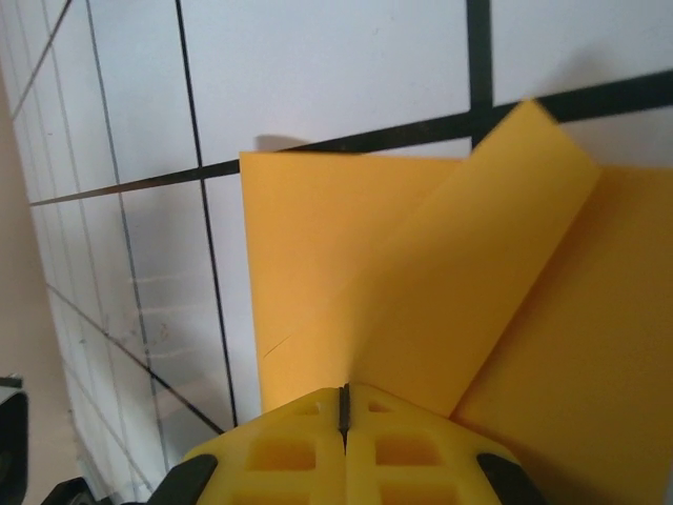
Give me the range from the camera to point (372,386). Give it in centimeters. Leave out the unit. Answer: 8.7
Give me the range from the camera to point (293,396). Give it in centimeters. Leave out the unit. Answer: 11.1
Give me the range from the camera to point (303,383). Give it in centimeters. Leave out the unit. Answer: 10.7
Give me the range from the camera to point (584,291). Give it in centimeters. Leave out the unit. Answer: 5.5
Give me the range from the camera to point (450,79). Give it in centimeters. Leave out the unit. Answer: 6.5
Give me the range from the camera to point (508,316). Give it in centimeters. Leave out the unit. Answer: 6.3
